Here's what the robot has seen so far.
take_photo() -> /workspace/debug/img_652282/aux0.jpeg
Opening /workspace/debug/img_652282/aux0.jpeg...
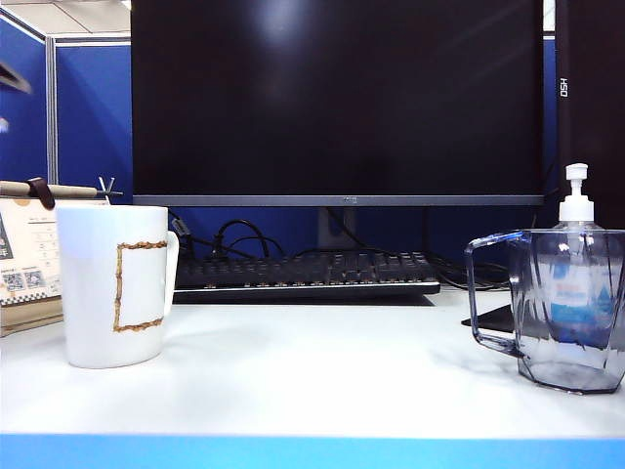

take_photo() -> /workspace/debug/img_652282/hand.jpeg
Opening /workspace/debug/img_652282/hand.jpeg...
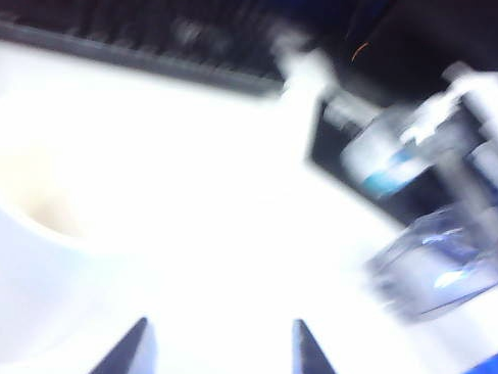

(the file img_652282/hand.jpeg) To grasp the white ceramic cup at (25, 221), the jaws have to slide left.
